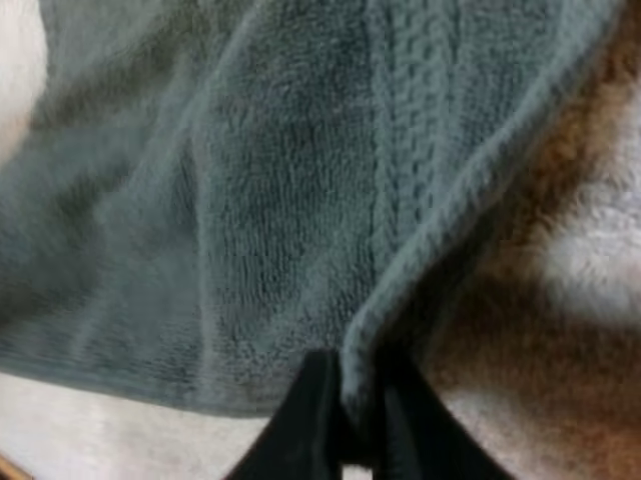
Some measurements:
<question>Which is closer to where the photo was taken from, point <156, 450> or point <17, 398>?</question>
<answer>point <156, 450></answer>
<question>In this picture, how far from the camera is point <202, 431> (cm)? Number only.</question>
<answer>28.4</answer>
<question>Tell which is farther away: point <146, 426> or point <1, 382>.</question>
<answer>point <1, 382></answer>
